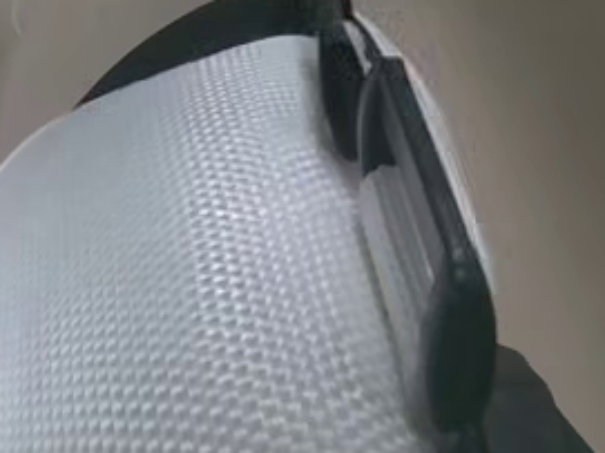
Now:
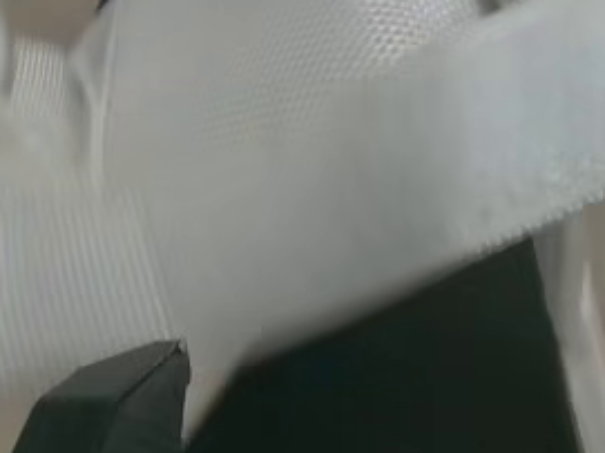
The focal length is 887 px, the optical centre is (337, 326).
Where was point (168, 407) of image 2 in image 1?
on the gripper
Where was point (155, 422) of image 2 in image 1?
on the gripper
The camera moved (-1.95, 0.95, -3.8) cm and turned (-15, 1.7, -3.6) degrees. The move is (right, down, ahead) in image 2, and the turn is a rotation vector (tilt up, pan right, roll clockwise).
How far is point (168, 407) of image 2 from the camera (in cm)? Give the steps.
In image 1: it moves with the camera, so can't triangulate
Depth: about 8.8 cm
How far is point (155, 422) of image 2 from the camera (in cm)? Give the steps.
In image 1: it moves with the camera, so can't triangulate
Depth: about 8.2 cm
